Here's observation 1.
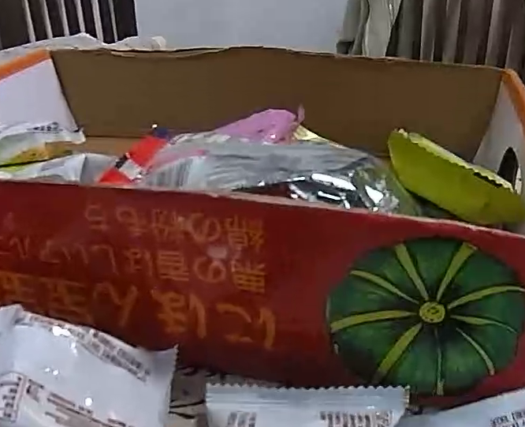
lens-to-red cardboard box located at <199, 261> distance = 6.9 inches
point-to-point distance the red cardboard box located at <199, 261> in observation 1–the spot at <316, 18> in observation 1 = 70.7 inches
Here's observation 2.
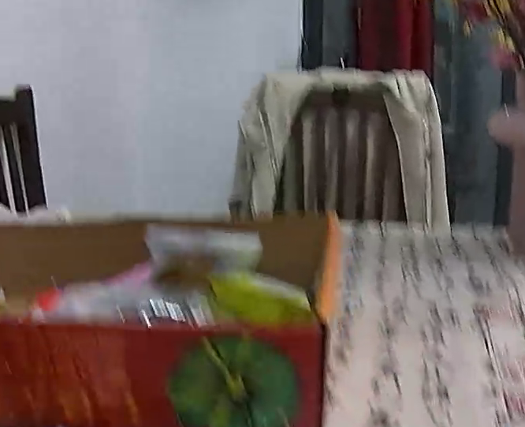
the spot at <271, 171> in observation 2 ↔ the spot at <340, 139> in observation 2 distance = 7.5 inches
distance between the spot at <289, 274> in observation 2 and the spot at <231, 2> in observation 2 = 67.0 inches
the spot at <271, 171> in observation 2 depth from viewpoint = 57.8 inches
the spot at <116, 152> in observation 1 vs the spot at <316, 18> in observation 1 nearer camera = the spot at <116, 152> in observation 1
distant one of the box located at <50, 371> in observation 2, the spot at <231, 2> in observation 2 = the spot at <231, 2> in observation 2
